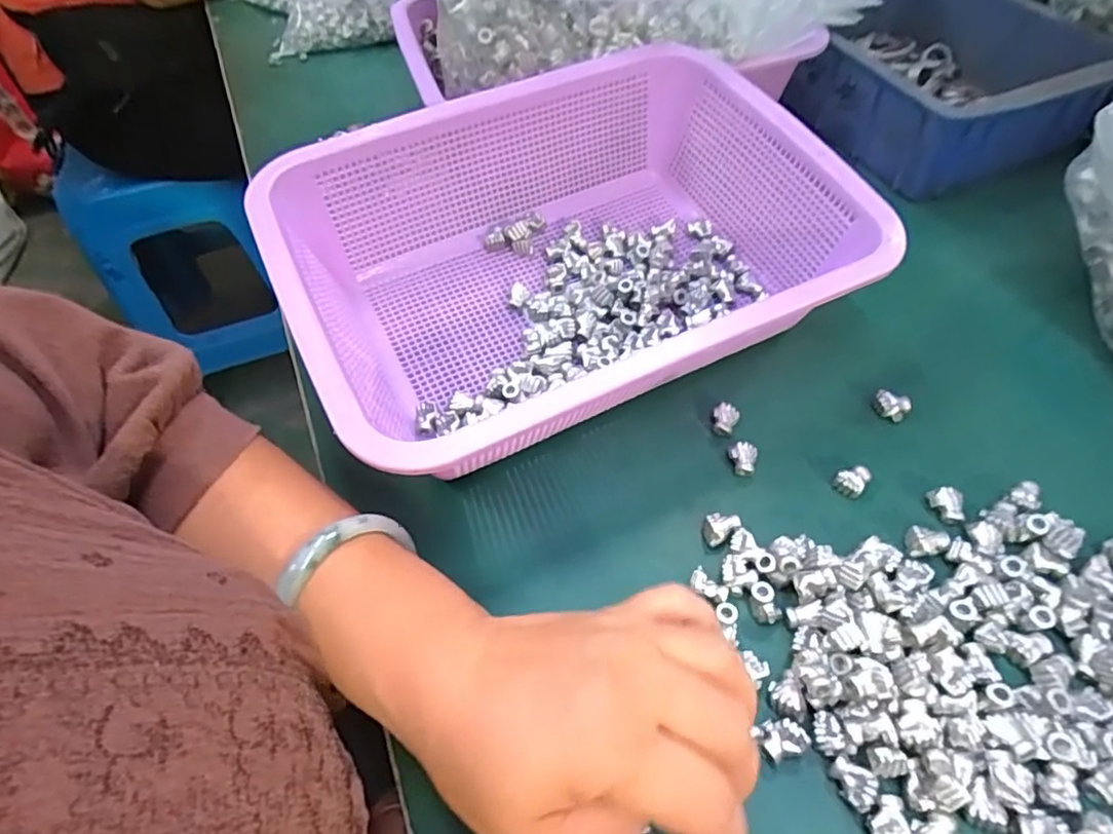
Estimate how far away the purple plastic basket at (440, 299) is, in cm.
36.1
